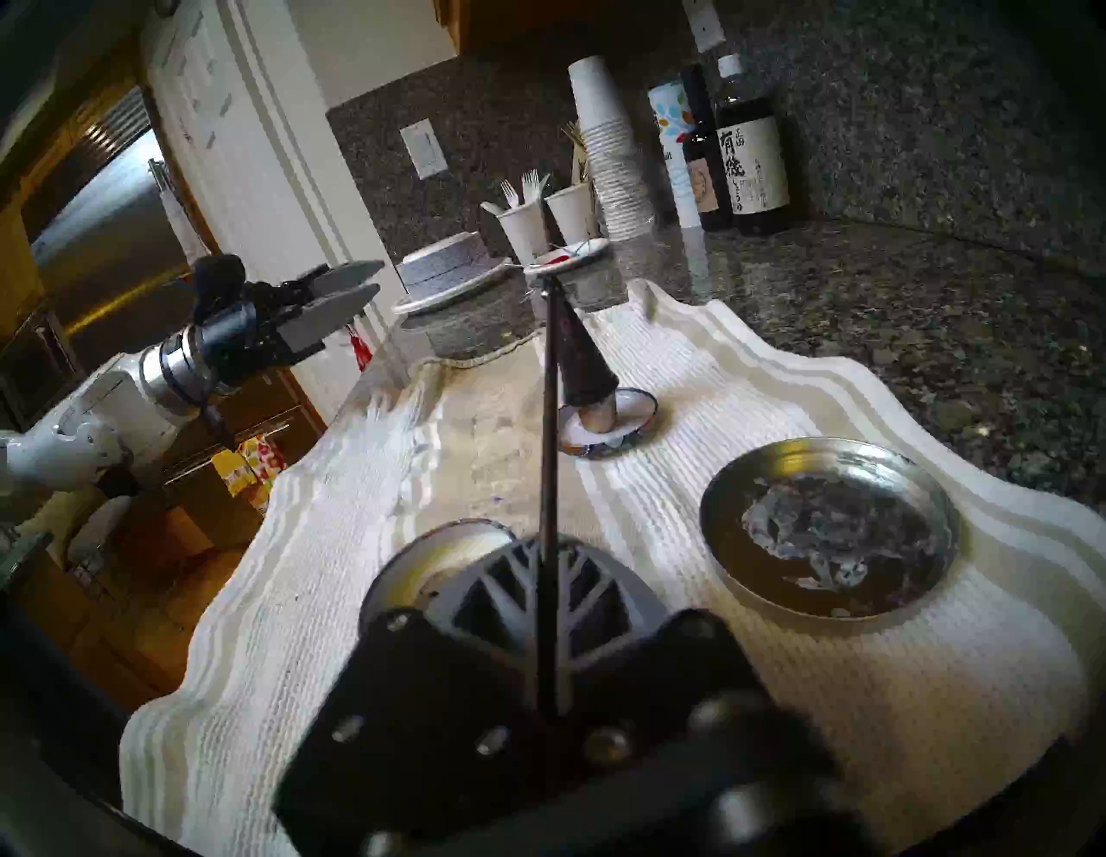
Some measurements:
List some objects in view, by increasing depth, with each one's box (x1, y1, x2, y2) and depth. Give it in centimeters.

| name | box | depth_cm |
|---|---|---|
| round metal pan | [700, 437, 959, 633] | 11.6 |
| round metal pan | [359, 518, 516, 632] | 14.9 |
| dark cone | [545, 276, 619, 408] | 19.3 |
| white plate | [560, 388, 658, 446] | 22.4 |
| dark glass bottle | [715, 55, 791, 235] | 41.0 |
| dark glass bottle | [680, 65, 732, 231] | 51.6 |
| white cup | [568, 56, 627, 131] | 61.2 |
| white paper cup stack | [568, 56, 656, 240] | 66.4 |
| white plate | [523, 237, 610, 275] | 69.9 |
| white cup | [546, 182, 599, 244] | 76.9 |
| white cup | [497, 199, 550, 265] | 79.1 |
| white plastic fork | [522, 170, 549, 203] | 87.0 |

